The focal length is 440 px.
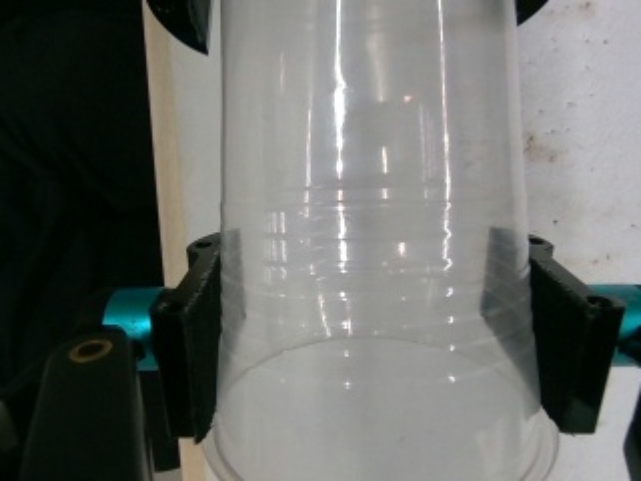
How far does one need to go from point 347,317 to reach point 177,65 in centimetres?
19.0

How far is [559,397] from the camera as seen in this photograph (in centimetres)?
7.9

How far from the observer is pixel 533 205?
213 mm

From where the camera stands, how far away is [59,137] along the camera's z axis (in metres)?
0.349

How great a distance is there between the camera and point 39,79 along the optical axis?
0.349 metres

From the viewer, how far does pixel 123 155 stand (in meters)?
0.357

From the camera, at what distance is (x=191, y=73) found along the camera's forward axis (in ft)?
0.716

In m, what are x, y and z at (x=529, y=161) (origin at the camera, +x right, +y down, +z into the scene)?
(0.103, -0.039, 0.213)

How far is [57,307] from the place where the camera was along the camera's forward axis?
1.110ft

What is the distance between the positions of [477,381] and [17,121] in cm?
39.8

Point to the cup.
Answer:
(375, 201)

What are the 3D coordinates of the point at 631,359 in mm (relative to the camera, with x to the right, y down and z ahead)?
(53, 20, 74)

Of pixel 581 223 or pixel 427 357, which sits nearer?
pixel 427 357

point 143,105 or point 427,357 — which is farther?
point 143,105

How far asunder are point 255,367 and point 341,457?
2.2 centimetres

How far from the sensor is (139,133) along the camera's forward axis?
1.170 feet

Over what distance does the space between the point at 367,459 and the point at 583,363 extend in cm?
4.0

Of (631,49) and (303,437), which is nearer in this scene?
(303,437)
